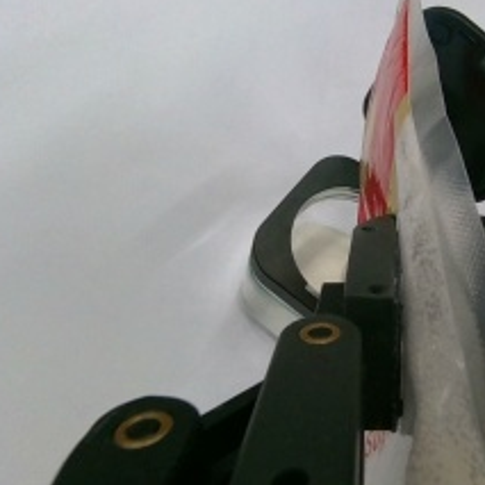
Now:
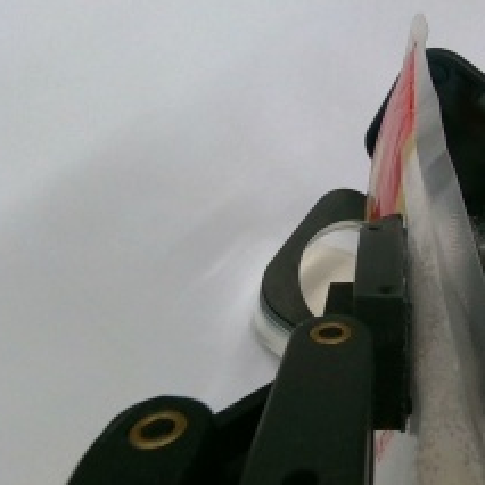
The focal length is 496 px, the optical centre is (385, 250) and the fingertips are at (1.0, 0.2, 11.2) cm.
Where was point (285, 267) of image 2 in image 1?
[277, 228]
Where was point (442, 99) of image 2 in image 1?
[442, 60]
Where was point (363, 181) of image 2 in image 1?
[356, 146]
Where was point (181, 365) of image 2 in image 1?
[168, 337]
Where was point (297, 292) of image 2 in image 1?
[289, 255]
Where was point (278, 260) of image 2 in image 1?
[270, 222]
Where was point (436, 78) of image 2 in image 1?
[435, 37]
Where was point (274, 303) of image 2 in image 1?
[265, 265]
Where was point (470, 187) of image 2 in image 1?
[470, 155]
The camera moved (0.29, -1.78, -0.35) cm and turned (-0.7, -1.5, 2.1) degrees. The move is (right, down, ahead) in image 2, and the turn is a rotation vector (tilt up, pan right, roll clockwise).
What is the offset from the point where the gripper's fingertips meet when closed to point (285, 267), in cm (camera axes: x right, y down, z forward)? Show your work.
Match in image 1: (277, 228)
Lens distortion: small
Without the rotation = (277, 228) rotated by (0.7, 1.5, -2.1) degrees = (290, 226)
Disparity in y = 226 - 267 = -41 px
Pixels from centre = 226 - 250 = -24 px
Depth = (focal length * move down - pixels from centre * move ahead) / disparity = (496 * (-1.78) - (-24) * (-0.35)) / (-41) = (-882.88 - 8.4) / (-41) = -891.28 / (-41) = 21.7 cm
Right of the camera = (x - centre x) * depth / focal length = (285 - 385) * 21.7 / 496 = -4.4 cm
Down from the camera = (y - centre y) * depth / focal length = (267 - 250) * 21.7 / 496 = 0.7 cm
From the fingertips = (right, down, depth) - fingertips = (-4.4, 0.7, 21.7) - (1.0, 0.2, 11.2) = (-5.4, 0.5, 10.5) cm
Between the fingers? no
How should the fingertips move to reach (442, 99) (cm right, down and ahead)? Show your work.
Match in image 1: (442, 60)
Lens distortion: small
Without the rotation = (442, 60) rotated by (0.7, 1.5, -2.1) degrees = (448, 50)
Disparity in y = 50 - 99 = -49 px
Pixels from centre = 50 - 250 = -200 px
Depth = (focal length * move down - pixels from centre * move ahead) / disparity = (496 * (-1.78) - (-200) * (-0.35)) / (-49) = (-882.88 - 70) / (-49) = -952.88 / (-49) = 19.4 cm
Right of the camera = (x - centre x) * depth / focal length = (442 - 385) * 19.4 / 496 = 2.2 cm
Down from the camera = (y - centre y) * depth / focal length = (99 - 250) * 19.4 / 496 = -5.9 cm
From the fingertips = (right, down, depth) - fingertips = (2.2, -5.9, 19.4) - (1.0, 0.2, 11.2) = (1.2, -6.1, 8.2) cm
Between the fingers? no
